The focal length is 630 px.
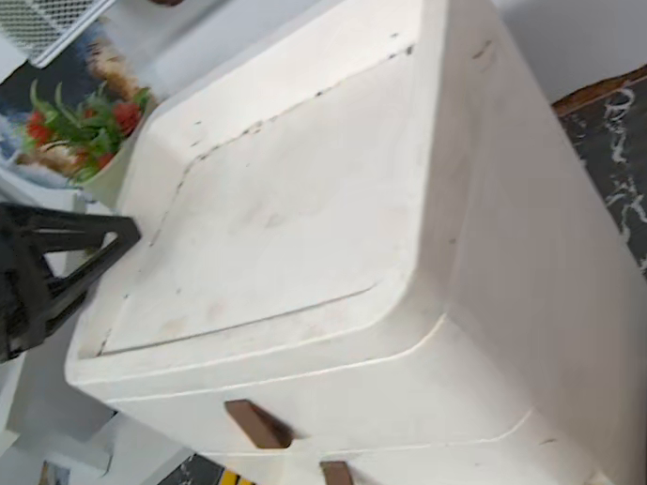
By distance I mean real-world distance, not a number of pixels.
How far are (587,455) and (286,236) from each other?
0.19 m

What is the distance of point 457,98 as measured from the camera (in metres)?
0.28

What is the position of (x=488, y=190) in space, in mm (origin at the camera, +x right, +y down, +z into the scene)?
(74, -21, 278)

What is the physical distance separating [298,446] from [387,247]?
16.8 centimetres

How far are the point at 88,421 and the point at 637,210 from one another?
2.306 ft

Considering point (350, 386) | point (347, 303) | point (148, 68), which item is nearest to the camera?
point (347, 303)

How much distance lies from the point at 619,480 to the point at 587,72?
406 mm

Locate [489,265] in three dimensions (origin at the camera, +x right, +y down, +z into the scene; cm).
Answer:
(7.3, 1.0, 26.7)

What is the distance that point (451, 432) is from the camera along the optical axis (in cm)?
29.3

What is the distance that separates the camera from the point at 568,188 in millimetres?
351

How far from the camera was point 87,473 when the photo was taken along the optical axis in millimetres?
795

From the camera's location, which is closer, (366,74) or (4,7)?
(366,74)

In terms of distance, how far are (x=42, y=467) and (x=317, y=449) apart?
0.69 m

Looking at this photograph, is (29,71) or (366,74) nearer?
(366,74)

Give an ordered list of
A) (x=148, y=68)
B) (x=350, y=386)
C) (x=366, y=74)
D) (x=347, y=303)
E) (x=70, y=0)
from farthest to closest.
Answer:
(x=148, y=68) → (x=70, y=0) → (x=366, y=74) → (x=350, y=386) → (x=347, y=303)

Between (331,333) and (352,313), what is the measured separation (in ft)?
0.04

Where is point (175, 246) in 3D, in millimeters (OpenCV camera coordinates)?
(-88, 5, 408)

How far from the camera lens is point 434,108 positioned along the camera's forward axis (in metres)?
0.26

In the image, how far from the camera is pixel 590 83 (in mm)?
619

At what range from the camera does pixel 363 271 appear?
0.848ft

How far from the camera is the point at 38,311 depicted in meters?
0.38

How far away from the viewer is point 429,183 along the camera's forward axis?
0.803 feet

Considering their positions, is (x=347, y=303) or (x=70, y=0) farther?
(x=70, y=0)
